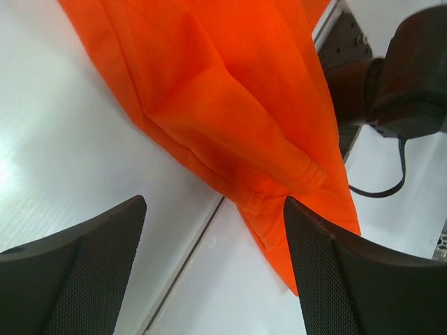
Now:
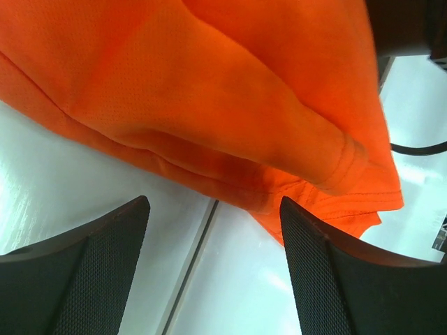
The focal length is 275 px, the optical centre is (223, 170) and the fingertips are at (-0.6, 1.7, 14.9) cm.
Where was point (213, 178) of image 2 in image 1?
[224, 177]
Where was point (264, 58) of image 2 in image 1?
[265, 106]
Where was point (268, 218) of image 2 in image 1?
[256, 219]
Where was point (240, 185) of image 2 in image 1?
[240, 187]
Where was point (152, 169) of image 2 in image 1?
[185, 162]
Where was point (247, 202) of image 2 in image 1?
[243, 200]
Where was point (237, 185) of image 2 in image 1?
[239, 187]
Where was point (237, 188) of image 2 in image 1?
[238, 189]
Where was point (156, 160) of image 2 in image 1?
[189, 156]
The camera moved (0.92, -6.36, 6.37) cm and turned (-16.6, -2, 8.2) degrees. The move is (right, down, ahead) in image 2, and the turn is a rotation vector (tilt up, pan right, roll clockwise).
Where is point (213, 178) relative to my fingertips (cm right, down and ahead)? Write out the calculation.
Same point in image 1: (224, 177)
Lens distortion: small
Without the rotation = (224, 177) rotated by (16.6, 2, -8.2) degrees = (229, 95)
Disparity in y = 95 − 178 = -83 px
Pixels from centre = 95 − 170 = -75 px
Depth = (focal length × move down − pixels from centre × move ahead) / disparity = (275 × (-6.36) − (-75) × 6.37) / (-83) = (-1749 − (-477.75)) / (-83) = -1271.25 / (-83) = 15.3 cm
Right of the camera = (x − centre x) × depth / focal length = (213 − 223) × 15.3 / 275 = -0.6 cm
Down from the camera = (y − centre y) × depth / focal length = (178 − 170) × 15.3 / 275 = 0.4 cm
Offset = (right, down, depth) − fingertips = (-0.6, 0.4, 15.3) − (-0.6, 1.7, 14.9) = (0.0, -1.3, 0.4) cm
Between the fingers? maybe
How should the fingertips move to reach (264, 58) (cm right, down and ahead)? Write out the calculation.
Same point in image 1: (265, 106)
Lens distortion: small
Without the rotation = (265, 106) rotated by (16.6, 2, -8.2) degrees = (264, 6)
Disparity in y = 6 − 58 = -52 px
Pixels from centre = 6 − 170 = -164 px
Depth = (focal length × move down − pixels from centre × move ahead) / disparity = (275 × (-6.36) − (-164) × 6.37) / (-52) = (-1749 − (-1044.68)) / (-52) = -704.32 / (-52) = 13.5 cm
Right of the camera = (x − centre x) × depth / focal length = (264 − 223) × 13.5 / 275 = 2.0 cm
Down from the camera = (y − centre y) × depth / focal length = (58 − 170) × 13.5 / 275 = -5.5 cm
Offset = (right, down, depth) − fingertips = (2.0, -5.5, 13.5) − (-0.6, 1.7, 14.9) = (2.6, -7.2, -1.4) cm
Between the fingers? no
